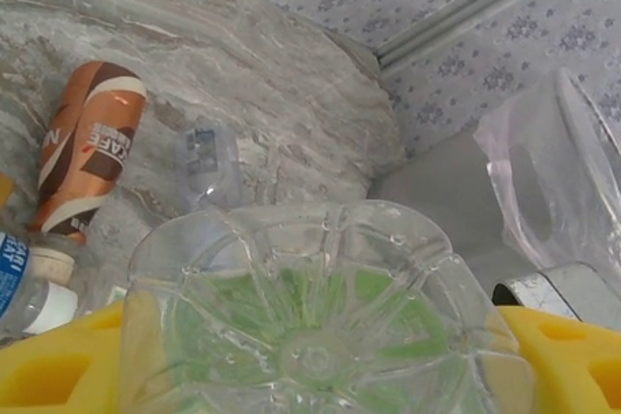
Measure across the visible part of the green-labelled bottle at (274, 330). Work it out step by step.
True span ≈ 5.4 cm
Endpoints: (122, 330), (509, 330)
Apparent span = 509 − 122 = 387 px
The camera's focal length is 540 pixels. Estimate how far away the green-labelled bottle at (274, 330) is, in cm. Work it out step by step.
Depth = focal length × true span / apparent span = 540 × 5.4 / 387 = 7.5 cm
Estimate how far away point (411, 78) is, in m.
0.958
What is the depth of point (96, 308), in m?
0.331
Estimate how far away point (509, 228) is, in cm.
48.6
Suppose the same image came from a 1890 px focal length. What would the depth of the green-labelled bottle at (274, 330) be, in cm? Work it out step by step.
Depth = focal length × true span / apparent span = 1890 × 5.4 / 387 = 26.4 cm
